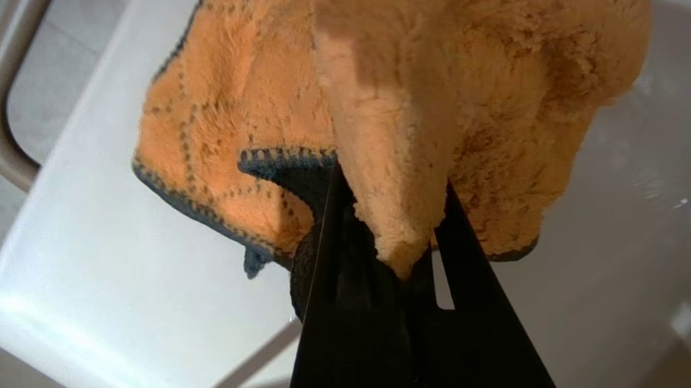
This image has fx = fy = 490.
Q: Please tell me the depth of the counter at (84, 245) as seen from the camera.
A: 18.0 centimeters
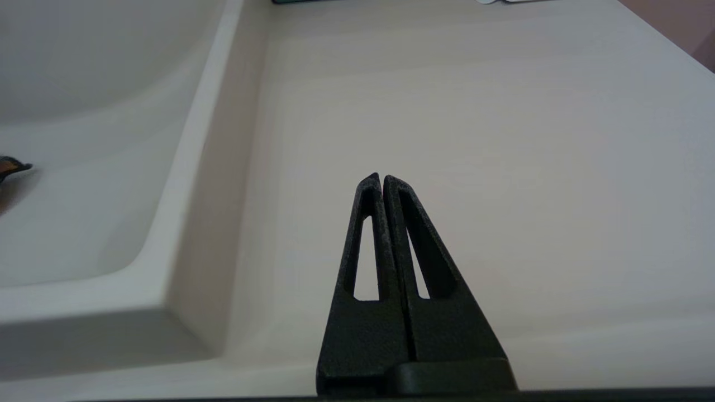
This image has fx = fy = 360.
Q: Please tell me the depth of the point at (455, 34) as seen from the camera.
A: 35.7 centimeters
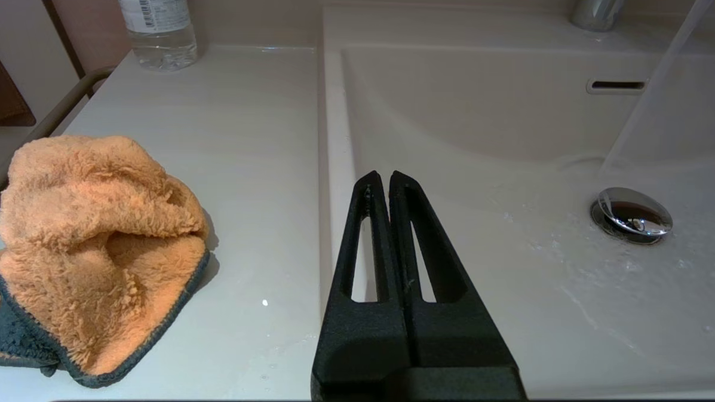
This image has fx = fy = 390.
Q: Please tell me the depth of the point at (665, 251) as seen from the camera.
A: 33.0 centimeters
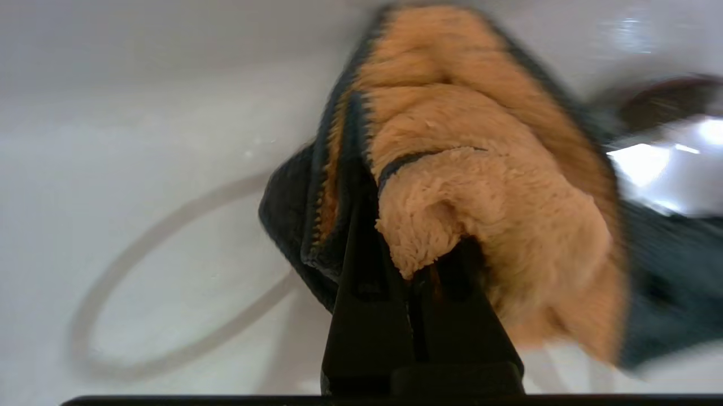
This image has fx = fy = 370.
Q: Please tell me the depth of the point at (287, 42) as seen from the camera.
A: 15.2 centimeters
